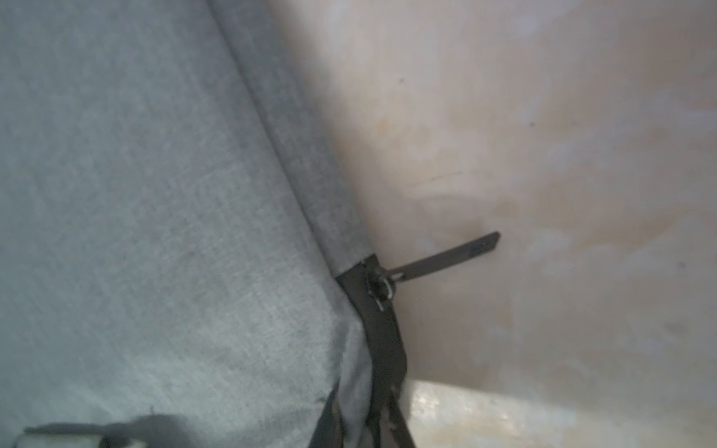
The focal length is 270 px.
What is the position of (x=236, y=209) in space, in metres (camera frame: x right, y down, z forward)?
(-0.035, -0.004, 0.080)

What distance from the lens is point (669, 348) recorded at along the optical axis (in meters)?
0.069

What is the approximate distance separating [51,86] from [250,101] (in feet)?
0.201

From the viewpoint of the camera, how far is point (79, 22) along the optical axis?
0.261 feet

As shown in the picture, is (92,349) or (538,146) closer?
(538,146)

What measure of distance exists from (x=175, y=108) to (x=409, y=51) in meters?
0.068

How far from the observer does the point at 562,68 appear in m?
0.069

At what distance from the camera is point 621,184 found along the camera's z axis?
0.222ft

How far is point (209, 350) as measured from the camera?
91mm

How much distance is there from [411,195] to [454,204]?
1.3 cm

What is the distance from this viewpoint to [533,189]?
2.96 inches

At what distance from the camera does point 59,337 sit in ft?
0.348

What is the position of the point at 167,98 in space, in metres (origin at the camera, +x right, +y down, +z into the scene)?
(-0.053, -0.032, 0.078)

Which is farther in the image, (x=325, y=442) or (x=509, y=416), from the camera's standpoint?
(x=509, y=416)

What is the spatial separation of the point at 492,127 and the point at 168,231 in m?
0.099

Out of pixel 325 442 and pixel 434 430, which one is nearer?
pixel 325 442

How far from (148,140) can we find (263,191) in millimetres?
36

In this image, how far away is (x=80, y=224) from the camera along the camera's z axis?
9.0 centimetres

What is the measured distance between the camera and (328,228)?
0.287 ft

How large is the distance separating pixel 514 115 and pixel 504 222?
0.028m

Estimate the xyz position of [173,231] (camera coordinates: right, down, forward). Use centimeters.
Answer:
(-5.6, 0.2, 8.3)
